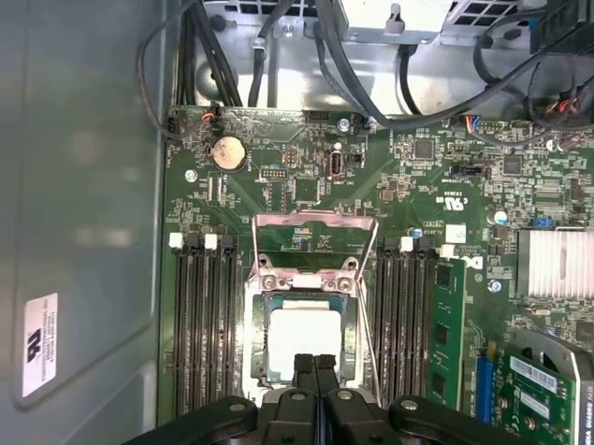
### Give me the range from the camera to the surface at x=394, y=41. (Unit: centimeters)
Somewhere near 16.5 centimeters.

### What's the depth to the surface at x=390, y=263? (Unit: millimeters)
231 millimeters, roughly.

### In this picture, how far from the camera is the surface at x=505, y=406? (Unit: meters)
I'd estimate 0.209 meters.

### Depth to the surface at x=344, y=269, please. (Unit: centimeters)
About 23.2 centimeters from the camera.

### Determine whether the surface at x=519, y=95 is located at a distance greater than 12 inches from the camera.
No.

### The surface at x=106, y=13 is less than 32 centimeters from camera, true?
Yes.

